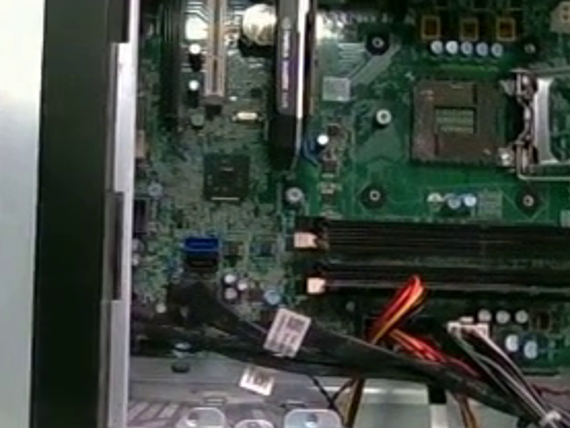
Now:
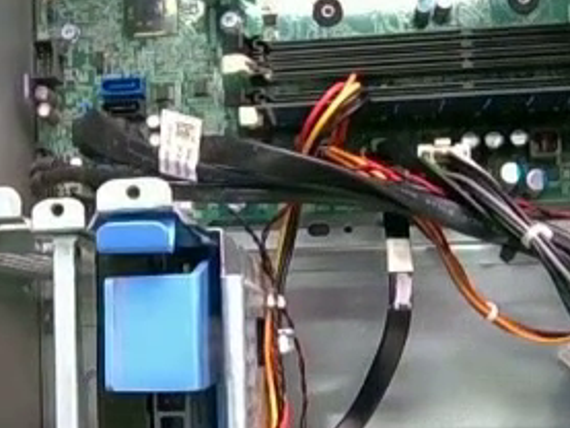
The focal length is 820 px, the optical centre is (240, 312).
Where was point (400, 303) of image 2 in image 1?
out of view
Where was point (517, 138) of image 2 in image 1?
[520, 317]
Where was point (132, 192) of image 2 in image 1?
[311, 419]
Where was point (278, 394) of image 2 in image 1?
out of view
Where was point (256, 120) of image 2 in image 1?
[320, 288]
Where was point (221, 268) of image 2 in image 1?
out of view
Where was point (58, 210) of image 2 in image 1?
out of view
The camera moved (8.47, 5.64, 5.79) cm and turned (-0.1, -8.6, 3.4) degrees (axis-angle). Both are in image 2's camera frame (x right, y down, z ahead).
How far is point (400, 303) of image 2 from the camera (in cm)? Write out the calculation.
In image 1: out of view, so can't triangulate
Depth by eye ≈ 26.9 cm
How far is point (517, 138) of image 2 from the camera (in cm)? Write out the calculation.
In image 1: (520, 317)
Lens distortion: small
With the camera's turn undone = (520, 317) rotated by (0.1, 8.6, -3.4) degrees = (666, 294)
Disparity in y = 294 - 138 = 156 px
Pixels from centre = 294 - 312 = -18 px
Depth = (focal length * move down - pixels from centre * move ahead) / disparity = (820 * 5.64 - (-18) * 5.79) / 156 = (4624.8 - (-104.22)) / 156 = 4729.02 / 156 = 30.3 cm
